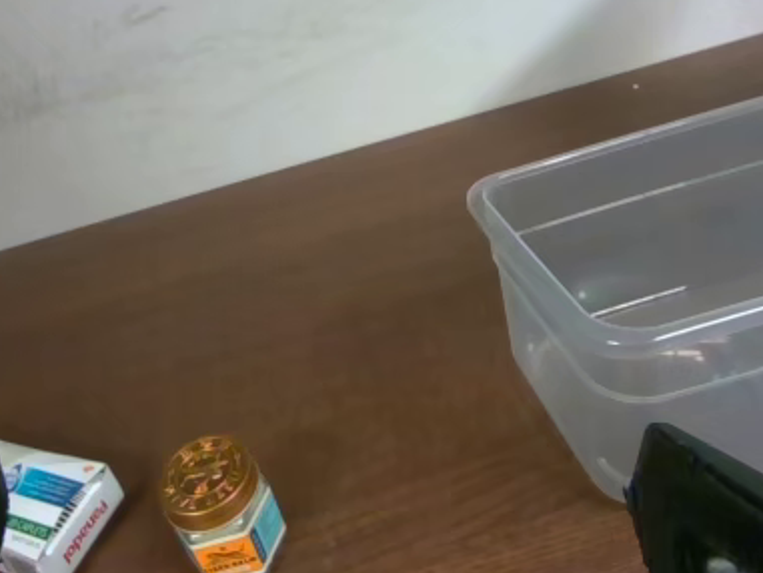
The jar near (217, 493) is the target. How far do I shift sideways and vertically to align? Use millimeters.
42 to the left and 131 down

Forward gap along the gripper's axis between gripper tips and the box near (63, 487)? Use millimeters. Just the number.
147

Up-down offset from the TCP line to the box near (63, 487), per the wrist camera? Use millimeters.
168 down

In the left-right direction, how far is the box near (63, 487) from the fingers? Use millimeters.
122 to the left

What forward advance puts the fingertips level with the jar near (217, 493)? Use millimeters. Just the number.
111

